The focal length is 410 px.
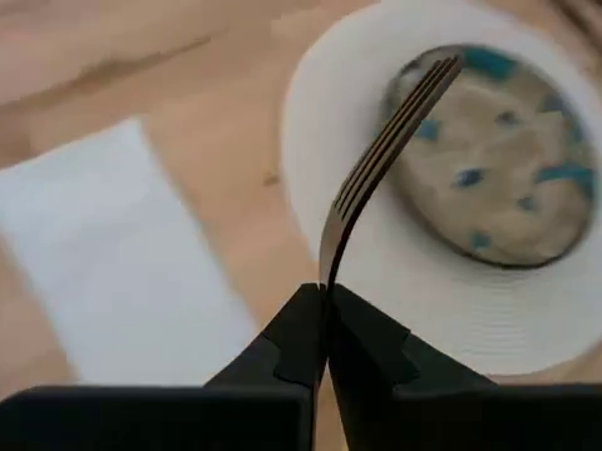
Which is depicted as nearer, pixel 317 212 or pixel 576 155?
pixel 317 212

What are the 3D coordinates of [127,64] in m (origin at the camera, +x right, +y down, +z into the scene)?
(-0.142, -0.131, 0.325)

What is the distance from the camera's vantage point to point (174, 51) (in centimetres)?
33.9

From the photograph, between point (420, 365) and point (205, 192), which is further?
point (205, 192)

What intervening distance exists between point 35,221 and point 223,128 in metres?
0.155

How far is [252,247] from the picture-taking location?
1.023ft

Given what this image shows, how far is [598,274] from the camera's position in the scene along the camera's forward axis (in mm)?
382

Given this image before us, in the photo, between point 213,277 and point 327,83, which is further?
point 327,83

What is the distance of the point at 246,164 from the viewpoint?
329mm

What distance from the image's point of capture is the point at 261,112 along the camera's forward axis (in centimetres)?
34.5

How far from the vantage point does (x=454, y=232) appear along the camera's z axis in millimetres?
339

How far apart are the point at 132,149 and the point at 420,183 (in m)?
0.233

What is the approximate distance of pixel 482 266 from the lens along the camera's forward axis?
354 mm

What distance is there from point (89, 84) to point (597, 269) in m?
0.471

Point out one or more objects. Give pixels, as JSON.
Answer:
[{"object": "dark fork", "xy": [384, 148]}]

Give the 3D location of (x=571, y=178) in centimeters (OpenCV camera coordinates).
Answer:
(25.1, -4.4, 38.6)

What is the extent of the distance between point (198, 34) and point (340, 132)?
0.149 m

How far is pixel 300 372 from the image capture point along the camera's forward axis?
6.0 centimetres
